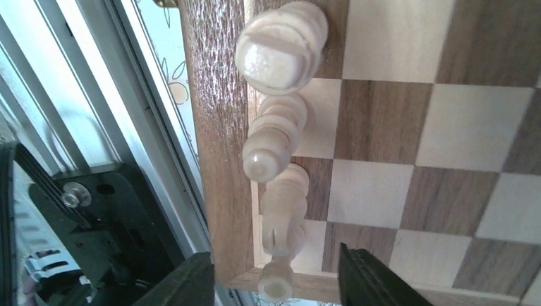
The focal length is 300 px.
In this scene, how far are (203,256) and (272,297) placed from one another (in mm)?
40

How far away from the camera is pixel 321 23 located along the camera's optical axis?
88mm

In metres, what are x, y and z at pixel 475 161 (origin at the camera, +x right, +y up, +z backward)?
(0.074, -0.003, -0.106)

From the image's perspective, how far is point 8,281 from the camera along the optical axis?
0.416 feet

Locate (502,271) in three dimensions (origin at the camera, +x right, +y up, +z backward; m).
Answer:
(0.100, -0.051, -0.125)

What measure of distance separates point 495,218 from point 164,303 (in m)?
0.122

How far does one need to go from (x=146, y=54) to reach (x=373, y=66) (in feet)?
0.375

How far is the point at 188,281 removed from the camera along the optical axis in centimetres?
7.2

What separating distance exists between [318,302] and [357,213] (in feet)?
0.318

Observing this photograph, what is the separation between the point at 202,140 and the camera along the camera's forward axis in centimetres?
12.4

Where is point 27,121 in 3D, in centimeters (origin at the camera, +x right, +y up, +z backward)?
(-12.8, 1.6, -16.0)

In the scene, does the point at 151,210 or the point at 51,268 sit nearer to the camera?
the point at 151,210

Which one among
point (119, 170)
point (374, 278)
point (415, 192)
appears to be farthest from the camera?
point (119, 170)

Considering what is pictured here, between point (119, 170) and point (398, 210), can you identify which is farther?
point (119, 170)

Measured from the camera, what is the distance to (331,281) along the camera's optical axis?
0.146 meters

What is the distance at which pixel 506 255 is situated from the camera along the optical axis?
12.2cm

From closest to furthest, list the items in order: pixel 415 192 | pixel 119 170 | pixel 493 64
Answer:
pixel 493 64, pixel 415 192, pixel 119 170

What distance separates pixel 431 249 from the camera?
0.417ft

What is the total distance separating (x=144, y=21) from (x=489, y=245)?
17.3cm

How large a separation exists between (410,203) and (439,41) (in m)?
0.061

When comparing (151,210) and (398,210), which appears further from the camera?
(151,210)

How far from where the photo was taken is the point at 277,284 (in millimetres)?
109

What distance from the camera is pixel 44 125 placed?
0.526 feet
